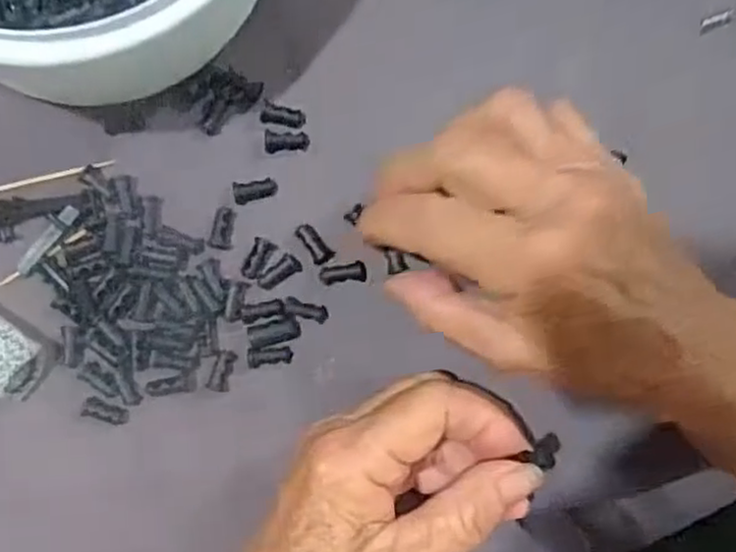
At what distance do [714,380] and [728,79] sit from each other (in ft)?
0.52

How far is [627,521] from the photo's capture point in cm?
34.5

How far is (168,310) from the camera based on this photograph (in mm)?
273

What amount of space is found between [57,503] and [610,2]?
355 mm

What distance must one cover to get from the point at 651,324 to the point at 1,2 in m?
0.27

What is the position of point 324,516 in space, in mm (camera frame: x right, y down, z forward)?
(-14, 77, 213)

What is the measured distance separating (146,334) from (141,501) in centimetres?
7.0

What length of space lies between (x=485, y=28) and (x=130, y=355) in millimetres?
281

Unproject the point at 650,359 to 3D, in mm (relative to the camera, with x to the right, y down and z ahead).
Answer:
(87, 29, 235)

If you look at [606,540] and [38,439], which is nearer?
[38,439]

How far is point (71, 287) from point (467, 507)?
173 mm

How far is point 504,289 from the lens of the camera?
23.5cm

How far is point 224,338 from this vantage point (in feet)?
0.91

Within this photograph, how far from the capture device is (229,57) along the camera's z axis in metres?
0.29

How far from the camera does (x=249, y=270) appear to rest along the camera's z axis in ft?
0.92

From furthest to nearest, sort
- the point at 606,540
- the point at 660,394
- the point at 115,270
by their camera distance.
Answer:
the point at 606,540 → the point at 115,270 → the point at 660,394

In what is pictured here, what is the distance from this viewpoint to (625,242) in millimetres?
234

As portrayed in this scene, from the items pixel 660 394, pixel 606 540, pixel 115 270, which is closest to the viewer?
pixel 660 394

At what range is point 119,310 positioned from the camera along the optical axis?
0.27 m

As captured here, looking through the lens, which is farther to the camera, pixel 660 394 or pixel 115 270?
pixel 115 270

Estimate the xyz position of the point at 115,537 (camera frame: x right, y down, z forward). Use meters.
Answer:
(-0.104, 0.108, 0.261)

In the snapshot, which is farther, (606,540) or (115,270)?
(606,540)

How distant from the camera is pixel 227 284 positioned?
27.7cm
